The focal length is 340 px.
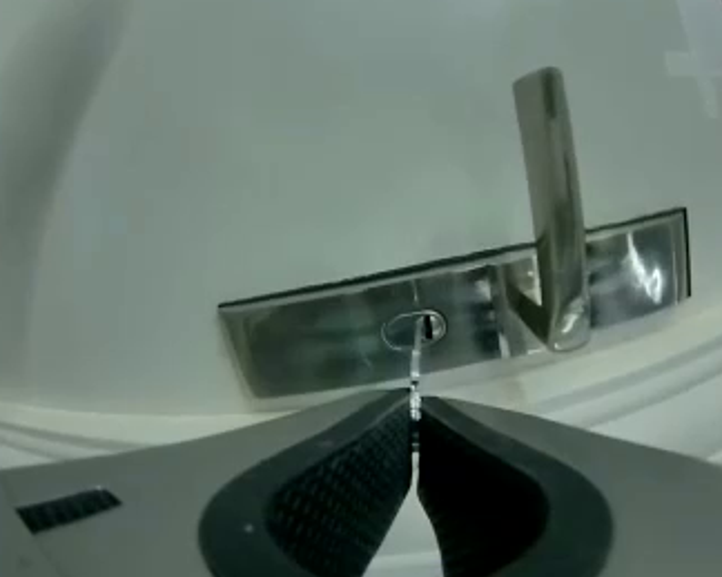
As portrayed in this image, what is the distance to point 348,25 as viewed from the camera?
0.176m

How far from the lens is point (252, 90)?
196 mm

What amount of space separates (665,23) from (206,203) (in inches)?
14.17

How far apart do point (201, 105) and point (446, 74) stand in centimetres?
16.6

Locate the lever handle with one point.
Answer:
(547, 199)

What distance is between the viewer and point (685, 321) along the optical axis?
18.1cm

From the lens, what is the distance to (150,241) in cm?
23.4

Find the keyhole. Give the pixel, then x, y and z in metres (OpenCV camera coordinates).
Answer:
[415, 330], at (0.033, 0.027, 0.209)

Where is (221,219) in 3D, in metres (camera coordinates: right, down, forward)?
(-0.095, -0.044, 0.221)

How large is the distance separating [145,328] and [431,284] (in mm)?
221

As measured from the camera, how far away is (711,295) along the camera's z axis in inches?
6.93

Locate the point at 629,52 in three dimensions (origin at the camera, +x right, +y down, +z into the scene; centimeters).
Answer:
(18.0, -15.8, 14.6)

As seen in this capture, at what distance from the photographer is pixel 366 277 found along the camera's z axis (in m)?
0.214

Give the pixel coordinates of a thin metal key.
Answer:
(415,382)

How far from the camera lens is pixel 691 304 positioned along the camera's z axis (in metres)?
0.179

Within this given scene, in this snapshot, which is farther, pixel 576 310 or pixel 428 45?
pixel 428 45

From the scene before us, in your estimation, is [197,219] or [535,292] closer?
[535,292]

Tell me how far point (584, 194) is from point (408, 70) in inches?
5.55

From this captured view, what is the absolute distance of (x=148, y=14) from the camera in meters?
0.190

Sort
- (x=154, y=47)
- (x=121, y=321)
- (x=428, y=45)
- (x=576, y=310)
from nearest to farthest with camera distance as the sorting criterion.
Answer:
(x=576, y=310) < (x=428, y=45) < (x=154, y=47) < (x=121, y=321)

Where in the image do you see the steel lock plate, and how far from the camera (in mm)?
[317,330], 220 mm
